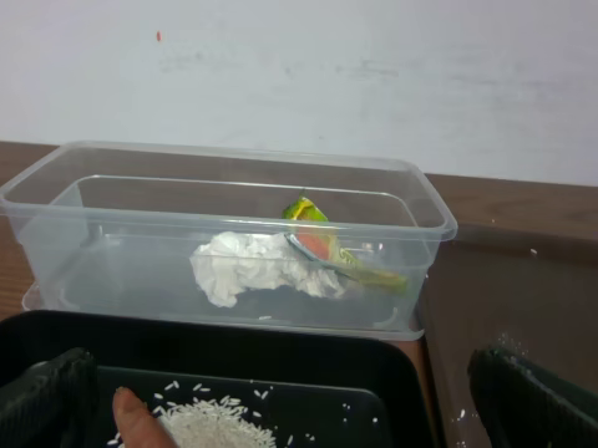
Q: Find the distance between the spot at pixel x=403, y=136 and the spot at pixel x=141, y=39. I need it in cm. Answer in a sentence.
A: It's about 39.8 cm.
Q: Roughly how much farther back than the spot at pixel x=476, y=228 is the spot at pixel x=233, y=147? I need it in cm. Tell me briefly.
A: Close to 14.9 cm.
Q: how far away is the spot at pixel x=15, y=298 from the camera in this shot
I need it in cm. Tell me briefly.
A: Around 33.4 cm.
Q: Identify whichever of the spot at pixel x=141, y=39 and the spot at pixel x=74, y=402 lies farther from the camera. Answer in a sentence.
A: That's the spot at pixel x=141, y=39.
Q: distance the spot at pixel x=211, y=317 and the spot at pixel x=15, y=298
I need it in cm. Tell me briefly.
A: Roughly 17.3 cm in a straight line.
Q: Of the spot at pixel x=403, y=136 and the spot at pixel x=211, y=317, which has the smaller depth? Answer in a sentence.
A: Pretty sure it's the spot at pixel x=211, y=317.
